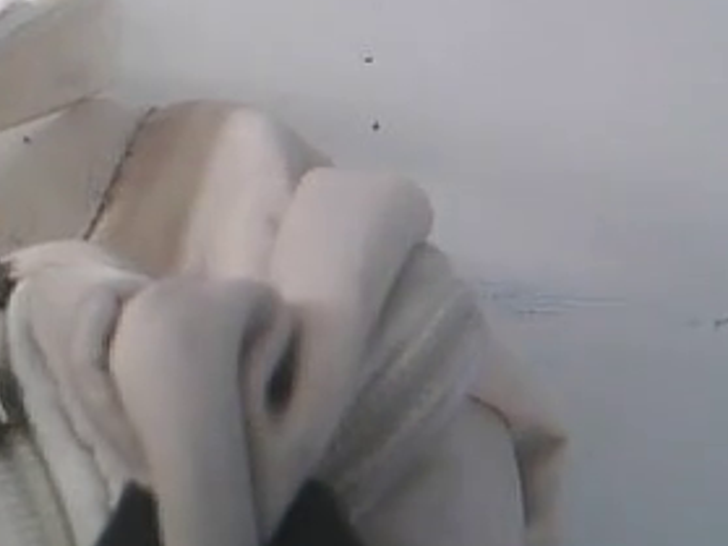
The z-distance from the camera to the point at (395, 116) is 38.1 cm.
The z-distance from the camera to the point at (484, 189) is 37.3 cm.
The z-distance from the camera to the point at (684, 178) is 37.8 cm.
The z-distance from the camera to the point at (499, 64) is 39.0 cm.
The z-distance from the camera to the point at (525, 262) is 36.5 cm.
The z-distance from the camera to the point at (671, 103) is 38.7 cm.
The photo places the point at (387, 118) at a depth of 38.1 cm.
